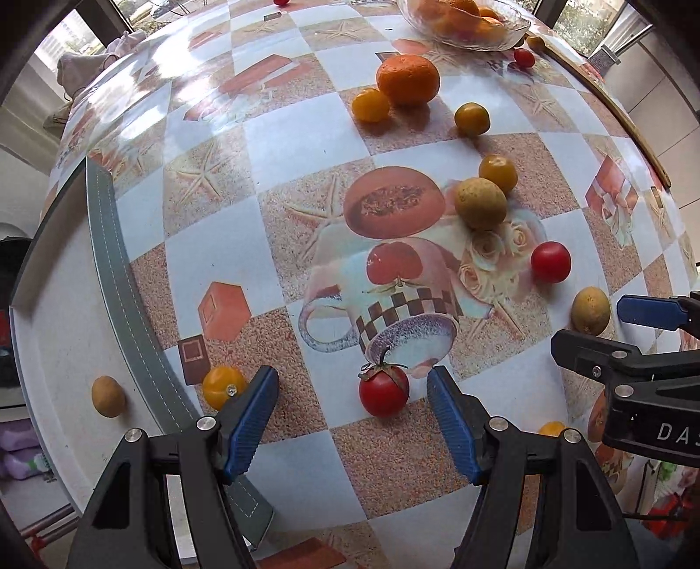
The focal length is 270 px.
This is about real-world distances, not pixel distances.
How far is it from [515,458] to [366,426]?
77mm

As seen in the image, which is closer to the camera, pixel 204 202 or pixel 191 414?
pixel 191 414

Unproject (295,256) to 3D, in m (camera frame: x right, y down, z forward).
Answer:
(-0.028, -0.021, 0.129)

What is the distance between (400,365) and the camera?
12.2 cm

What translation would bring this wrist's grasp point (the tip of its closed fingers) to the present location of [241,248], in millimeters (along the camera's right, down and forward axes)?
(-57, -61, 0)

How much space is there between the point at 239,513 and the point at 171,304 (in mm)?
117

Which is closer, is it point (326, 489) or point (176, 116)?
point (326, 489)

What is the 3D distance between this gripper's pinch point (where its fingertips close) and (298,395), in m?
0.03

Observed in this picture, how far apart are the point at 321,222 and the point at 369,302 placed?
0.05 metres

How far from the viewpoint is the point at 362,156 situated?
135 millimetres

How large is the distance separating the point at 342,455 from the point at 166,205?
0.593ft

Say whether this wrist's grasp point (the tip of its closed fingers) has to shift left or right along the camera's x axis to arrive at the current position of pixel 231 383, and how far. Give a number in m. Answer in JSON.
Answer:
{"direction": "left", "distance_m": 0.054}

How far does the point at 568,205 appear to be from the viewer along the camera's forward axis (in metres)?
0.13

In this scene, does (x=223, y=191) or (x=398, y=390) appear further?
(x=223, y=191)

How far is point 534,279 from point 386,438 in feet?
0.38

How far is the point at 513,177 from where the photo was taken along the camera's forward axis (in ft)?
0.38

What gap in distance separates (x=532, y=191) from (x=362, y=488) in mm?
196

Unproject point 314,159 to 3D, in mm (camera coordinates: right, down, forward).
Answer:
(-21, -77, 135)

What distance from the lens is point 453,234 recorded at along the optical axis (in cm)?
12.8

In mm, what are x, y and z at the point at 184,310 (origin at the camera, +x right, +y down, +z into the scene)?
(-93, 6, 128)

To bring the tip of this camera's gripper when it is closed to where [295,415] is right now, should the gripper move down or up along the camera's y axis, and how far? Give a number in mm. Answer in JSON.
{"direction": "down", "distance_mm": 22}

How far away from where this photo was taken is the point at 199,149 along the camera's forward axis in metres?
0.14

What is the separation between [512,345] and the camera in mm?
121

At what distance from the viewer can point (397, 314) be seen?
0.410ft

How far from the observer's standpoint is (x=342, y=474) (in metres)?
0.12
